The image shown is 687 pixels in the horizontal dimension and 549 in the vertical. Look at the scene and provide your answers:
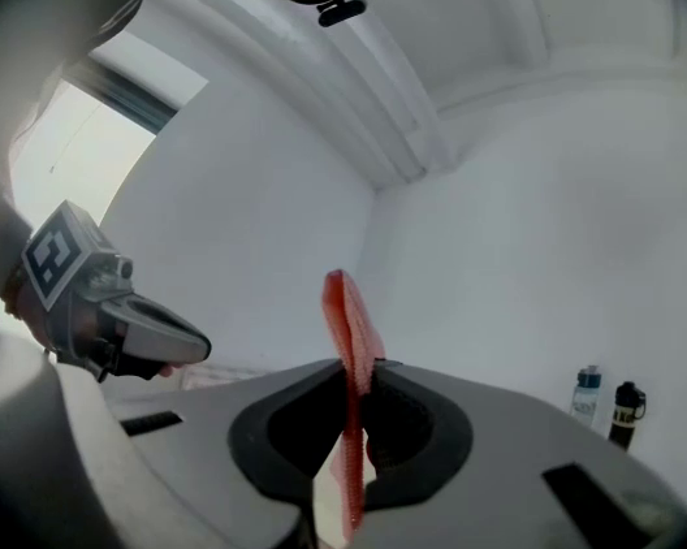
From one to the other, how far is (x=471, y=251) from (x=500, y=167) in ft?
1.635

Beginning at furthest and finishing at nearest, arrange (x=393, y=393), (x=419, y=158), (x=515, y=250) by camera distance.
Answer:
(x=419, y=158) > (x=515, y=250) > (x=393, y=393)

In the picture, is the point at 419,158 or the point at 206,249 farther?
the point at 419,158

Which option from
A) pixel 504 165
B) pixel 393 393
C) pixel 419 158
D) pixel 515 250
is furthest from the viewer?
pixel 419 158

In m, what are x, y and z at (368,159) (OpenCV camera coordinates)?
(0.145, -0.684, 1.047)

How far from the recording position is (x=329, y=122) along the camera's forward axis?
84.6 cm

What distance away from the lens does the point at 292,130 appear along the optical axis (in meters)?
0.818

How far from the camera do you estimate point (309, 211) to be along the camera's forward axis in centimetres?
91.2

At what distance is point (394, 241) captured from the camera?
1.027 meters

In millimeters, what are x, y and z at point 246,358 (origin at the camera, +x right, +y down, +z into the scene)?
(-380, 330, 706)

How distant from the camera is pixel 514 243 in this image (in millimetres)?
607

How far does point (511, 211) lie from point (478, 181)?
0.832 feet

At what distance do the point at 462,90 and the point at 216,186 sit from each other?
7.332 ft

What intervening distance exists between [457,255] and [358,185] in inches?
29.19

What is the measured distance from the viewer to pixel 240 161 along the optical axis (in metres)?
0.669

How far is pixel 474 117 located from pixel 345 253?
1.267 m

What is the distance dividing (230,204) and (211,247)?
0.581 feet

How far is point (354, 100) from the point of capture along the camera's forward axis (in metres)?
0.693

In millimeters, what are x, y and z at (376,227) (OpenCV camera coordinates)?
(201, -289, 1159)

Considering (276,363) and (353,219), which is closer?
(276,363)

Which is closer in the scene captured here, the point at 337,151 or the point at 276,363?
the point at 276,363

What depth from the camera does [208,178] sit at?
593 millimetres

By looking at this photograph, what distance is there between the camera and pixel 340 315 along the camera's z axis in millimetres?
110
